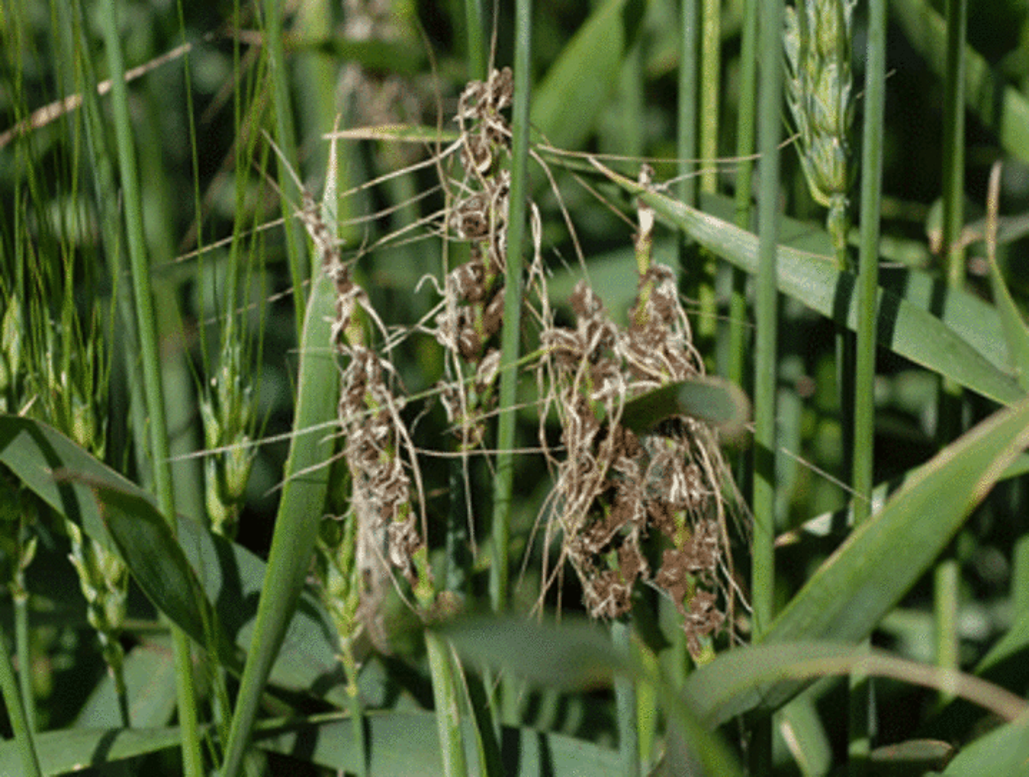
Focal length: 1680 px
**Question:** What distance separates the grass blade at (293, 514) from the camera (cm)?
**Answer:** 35.8 cm.

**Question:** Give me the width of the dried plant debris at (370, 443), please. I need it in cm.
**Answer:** 1.4 cm.

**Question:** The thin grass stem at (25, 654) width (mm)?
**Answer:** 3 mm.

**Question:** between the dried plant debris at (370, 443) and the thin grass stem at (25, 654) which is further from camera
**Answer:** The thin grass stem.

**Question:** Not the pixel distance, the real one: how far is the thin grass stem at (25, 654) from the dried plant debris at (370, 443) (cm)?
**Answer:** 14.4 cm.

